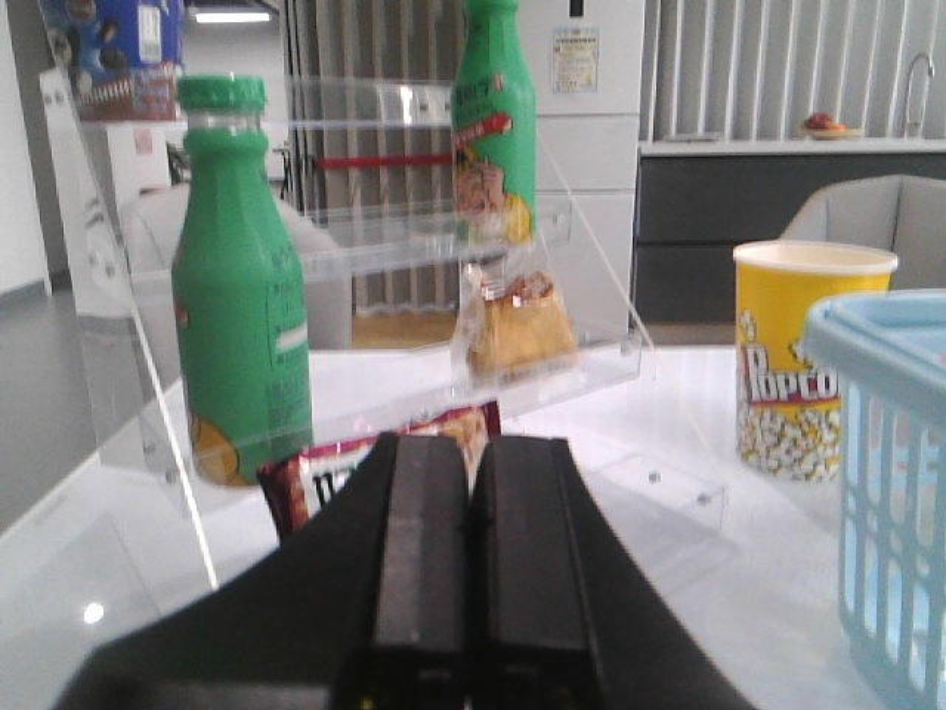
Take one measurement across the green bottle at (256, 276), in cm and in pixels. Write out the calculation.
Physical size ≈ 6.2 cm
Edge pixels: (174, 284), (302, 272)
Size in the image = sqrt((302 - 174)^2 + (284 - 272)^2) = 129 px
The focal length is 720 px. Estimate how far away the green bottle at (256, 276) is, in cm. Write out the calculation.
Depth = focal length * physical size / size in the image = 720 * 6.2 / 129 = 34.6 cm
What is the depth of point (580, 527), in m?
0.09
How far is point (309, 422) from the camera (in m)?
0.40
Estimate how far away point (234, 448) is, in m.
0.37
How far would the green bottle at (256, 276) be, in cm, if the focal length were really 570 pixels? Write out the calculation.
Depth = focal length * physical size / size in the image = 570 * 6.2 / 129 = 27.4 cm
